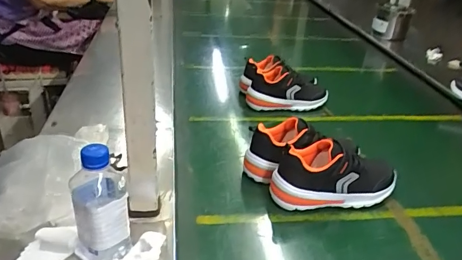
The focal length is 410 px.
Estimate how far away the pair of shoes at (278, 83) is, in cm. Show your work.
Edges: (240, 89), (328, 90)
Physical span parallel to the image plane ≈ 22.0 cm
Apparent span = √((328 - 240)² + (90 - 89)²) = 88 px
Distance from the camera = focal length × physical span / apparent span = 410 × 22.0 / 88 = 102.5 cm
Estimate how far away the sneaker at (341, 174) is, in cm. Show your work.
Edges: (270, 180), (397, 174)
Physical span parallel to the image plane ≈ 21.5 cm
Apparent span = √((397 - 270)² + (180 - 174)²) = 127 px
Distance from the camera = focal length × physical span / apparent span = 410 × 21.5 / 127 = 69.4 cm
